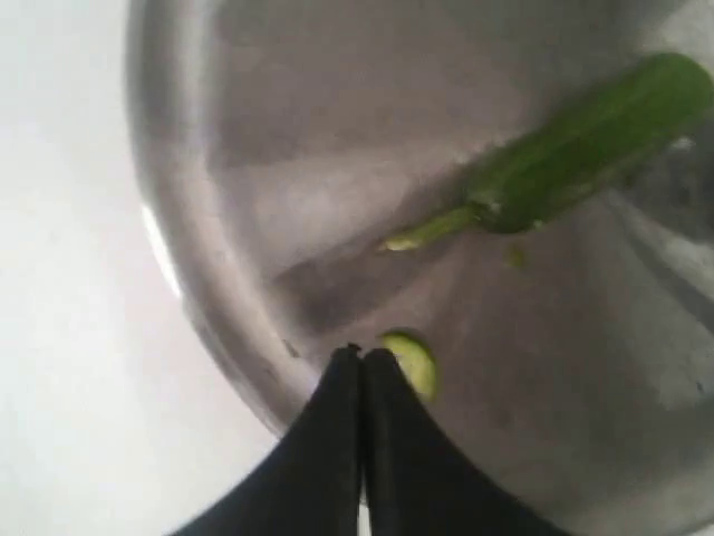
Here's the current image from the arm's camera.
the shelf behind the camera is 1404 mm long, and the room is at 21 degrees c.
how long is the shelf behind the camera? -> 1404 mm
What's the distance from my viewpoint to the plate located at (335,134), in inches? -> 6.9 inches
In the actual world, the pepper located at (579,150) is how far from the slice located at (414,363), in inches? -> 3.3 inches
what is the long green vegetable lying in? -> it's lying in a rounded metal dish.
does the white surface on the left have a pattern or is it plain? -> it looks plain, with no pattern on it.
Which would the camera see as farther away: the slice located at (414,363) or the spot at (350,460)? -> the slice located at (414,363)
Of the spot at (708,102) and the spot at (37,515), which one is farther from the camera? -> the spot at (708,102)
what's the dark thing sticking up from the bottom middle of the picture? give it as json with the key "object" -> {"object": "black gripper"}
